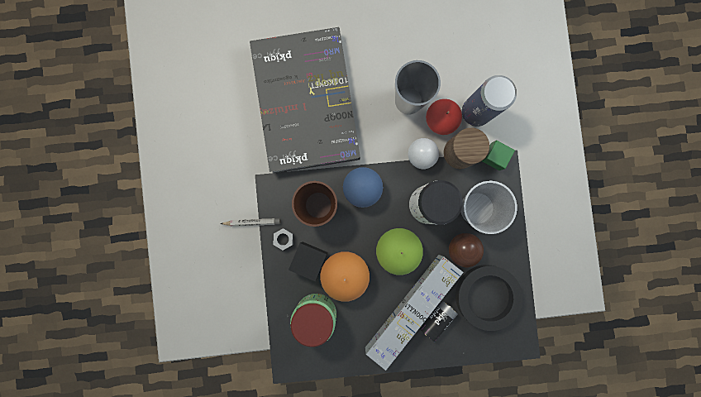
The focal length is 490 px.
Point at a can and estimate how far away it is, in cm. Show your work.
Position in the image: (436, 203)
Opposite edges: (436, 180), (436, 223)
Apparent size = 223 - 180 = 43 px
Physical size: about 6.4 cm
Depth = focal length * physical size / apparent size = 490 * 6.4 / 43 = 72.9 cm
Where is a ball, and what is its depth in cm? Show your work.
Position in the image: (465, 250)
Opposite edges: (449, 250), (483, 250)
Apparent size = 483 - 449 = 34 px
Physical size: about 5.4 cm
Depth = focal length * physical size / apparent size = 490 * 5.4 / 34 = 77.8 cm
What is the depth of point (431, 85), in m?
0.783
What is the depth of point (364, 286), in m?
0.785
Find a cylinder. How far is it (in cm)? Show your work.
Position in the image: (466, 148)
Opposite edges: (445, 159), (487, 137)
Apparent size = sqrt((487 - 445)^2 + (159 - 137)^2) = 47 px
Physical size: about 7.8 cm
Depth = focal length * physical size / apparent size = 490 * 7.8 / 47 = 81.3 cm
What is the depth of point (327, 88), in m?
0.823
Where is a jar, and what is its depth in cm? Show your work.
Position in the image: (313, 320)
Opposite edges: (294, 310), (333, 330)
Apparent size = sqrt((333 - 294)^2 + (330 - 310)^2) = 44 px
Physical size: about 6.6 cm
Depth = focal length * physical size / apparent size = 490 * 6.6 / 44 = 73.5 cm
